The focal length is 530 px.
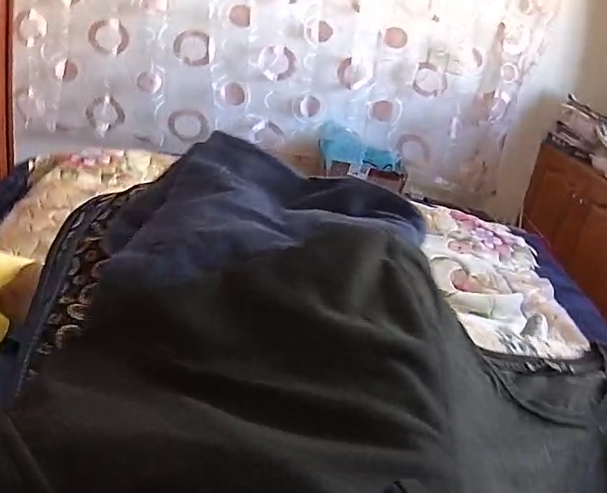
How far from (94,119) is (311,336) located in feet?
6.067

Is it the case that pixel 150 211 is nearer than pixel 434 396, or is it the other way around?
pixel 434 396

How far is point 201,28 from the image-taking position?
1.732 meters

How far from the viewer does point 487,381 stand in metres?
0.327

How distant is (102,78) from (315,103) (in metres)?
0.769

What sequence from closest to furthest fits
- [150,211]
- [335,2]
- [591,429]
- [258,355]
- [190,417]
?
1. [190,417]
2. [258,355]
3. [150,211]
4. [591,429]
5. [335,2]

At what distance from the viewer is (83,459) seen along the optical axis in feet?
0.422

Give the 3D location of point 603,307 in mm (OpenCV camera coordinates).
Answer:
(1085, 156, 1665)

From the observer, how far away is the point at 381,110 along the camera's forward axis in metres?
1.961

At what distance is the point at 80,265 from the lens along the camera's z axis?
24.2 cm

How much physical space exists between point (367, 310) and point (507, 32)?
2.040 metres

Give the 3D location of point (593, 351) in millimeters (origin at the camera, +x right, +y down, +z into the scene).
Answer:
(271, 79, 426)

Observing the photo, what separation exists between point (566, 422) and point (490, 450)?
11.2 cm

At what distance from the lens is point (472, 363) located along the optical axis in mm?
326

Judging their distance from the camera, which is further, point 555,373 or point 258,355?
point 555,373

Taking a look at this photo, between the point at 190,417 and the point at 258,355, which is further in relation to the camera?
the point at 258,355

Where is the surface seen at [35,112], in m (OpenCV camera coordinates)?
(-0.949, -0.534, 1.734)

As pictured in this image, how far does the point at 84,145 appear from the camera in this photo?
1829 millimetres

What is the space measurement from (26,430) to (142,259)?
0.298 feet

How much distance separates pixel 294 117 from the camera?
1.933 m

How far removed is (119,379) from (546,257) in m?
1.485

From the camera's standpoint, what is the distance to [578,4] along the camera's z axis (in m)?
1.840

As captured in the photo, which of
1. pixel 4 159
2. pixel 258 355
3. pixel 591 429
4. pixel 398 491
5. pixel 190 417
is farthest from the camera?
pixel 4 159
